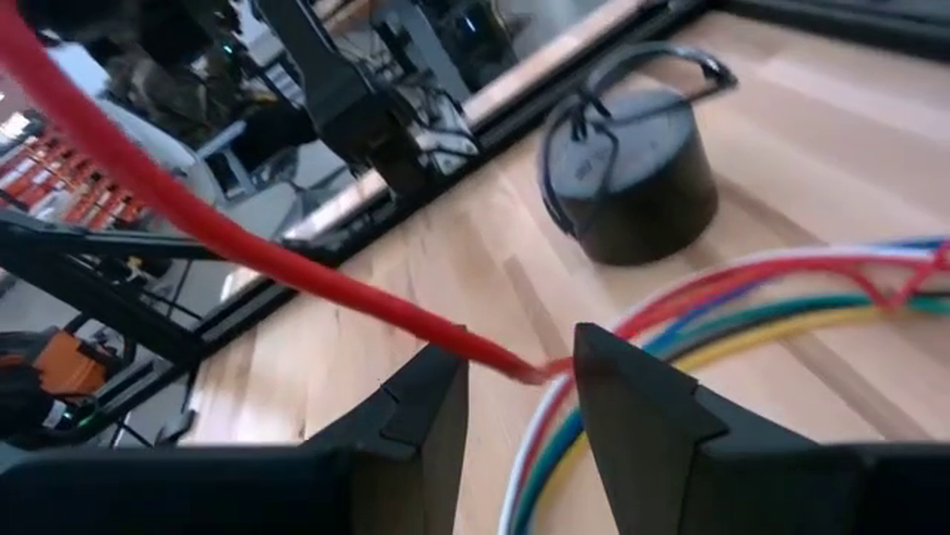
Seen from the wrist camera, the black spool is offset from the fingertips by 81 mm right.
The range from the camera to the black spool is 285 mm.
